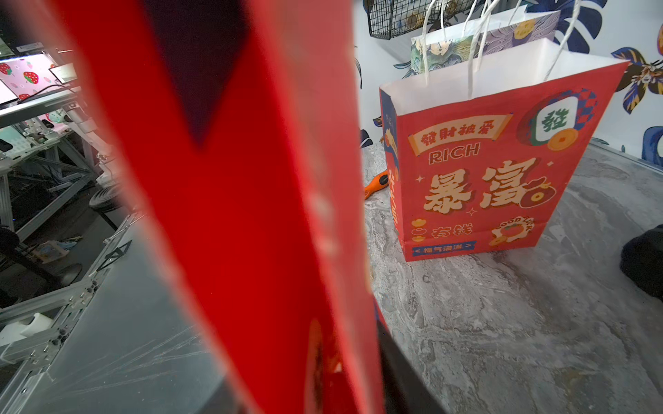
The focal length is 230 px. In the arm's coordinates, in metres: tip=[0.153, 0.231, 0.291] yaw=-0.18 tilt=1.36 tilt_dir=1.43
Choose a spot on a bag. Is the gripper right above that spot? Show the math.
Bag: at (489, 134)
Spot straight below the gripper: below the image
Offset right in the image ~ 0.187 m
Offset up in the image ~ 0.214 m
Image right, in the arm's axes = (cos(yaw), sin(yaw)) = (cos(-0.18), sin(-0.18)) = (0.984, -0.179)
Image up, in the arm's axes = (-sin(yaw), cos(yaw)) = (0.179, 0.984)
Move = offset right * image right + offset up * image up = 0.187 * (0.984, -0.179) + 0.214 * (0.179, 0.984) = (0.222, 0.177) m
Goal = tip + move = (0.153, 0.231) + (0.222, 0.177) = (0.375, 0.408) m
Length of the move = sqrt(0.222**2 + 0.177**2) = 0.284 m
Lined up (within 0.02 m)? 0.284 >= 0.02, so no
